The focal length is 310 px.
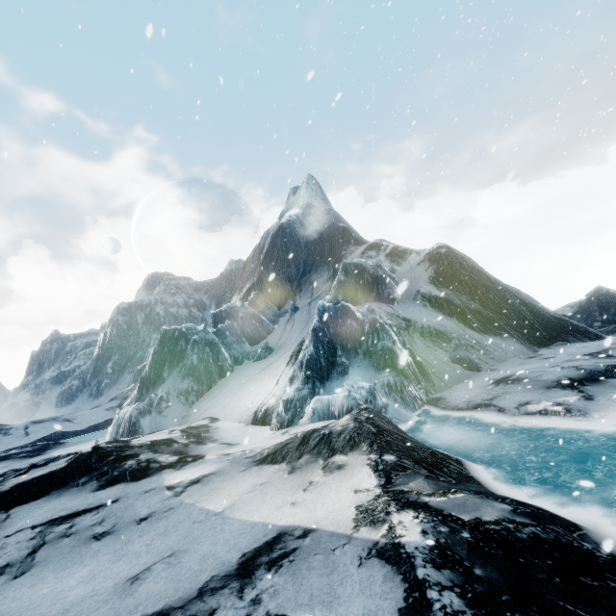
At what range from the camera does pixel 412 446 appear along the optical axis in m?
7.04

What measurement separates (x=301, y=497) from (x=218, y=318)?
28.2 m

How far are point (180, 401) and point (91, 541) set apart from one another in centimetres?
1474

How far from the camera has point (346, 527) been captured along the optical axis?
429 cm

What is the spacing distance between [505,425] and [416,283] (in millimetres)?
17747

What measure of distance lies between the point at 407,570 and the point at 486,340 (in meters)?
19.1

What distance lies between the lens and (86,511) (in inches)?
295

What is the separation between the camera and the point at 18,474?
10094mm

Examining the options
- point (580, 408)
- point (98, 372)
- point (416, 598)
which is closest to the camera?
point (416, 598)

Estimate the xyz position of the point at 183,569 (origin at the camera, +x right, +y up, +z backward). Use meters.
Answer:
(-1.90, -3.98, -4.70)

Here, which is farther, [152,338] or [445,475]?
[152,338]

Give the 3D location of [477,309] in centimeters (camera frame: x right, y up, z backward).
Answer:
(1238, -11, -2244)

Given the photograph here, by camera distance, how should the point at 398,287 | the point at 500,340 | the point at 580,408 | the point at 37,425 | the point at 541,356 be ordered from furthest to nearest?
the point at 37,425 > the point at 398,287 > the point at 500,340 > the point at 541,356 > the point at 580,408

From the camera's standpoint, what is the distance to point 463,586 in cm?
279

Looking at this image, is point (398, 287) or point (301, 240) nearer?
point (398, 287)

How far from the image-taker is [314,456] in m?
7.40

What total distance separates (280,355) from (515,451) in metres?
16.6

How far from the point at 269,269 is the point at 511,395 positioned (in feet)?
109

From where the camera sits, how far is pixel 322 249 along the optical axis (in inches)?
1649

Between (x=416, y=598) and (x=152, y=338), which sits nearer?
(x=416, y=598)

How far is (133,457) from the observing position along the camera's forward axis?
406 inches

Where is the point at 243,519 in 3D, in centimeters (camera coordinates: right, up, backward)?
(-121, -399, -582)

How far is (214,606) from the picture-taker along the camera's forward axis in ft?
11.4
